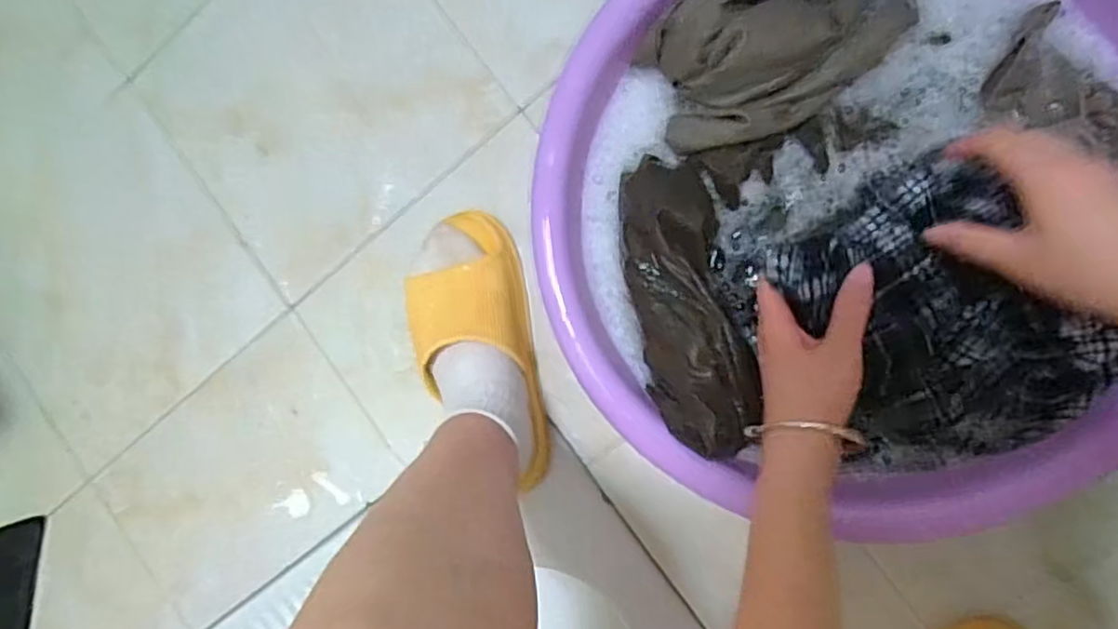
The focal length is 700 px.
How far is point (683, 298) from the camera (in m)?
0.445
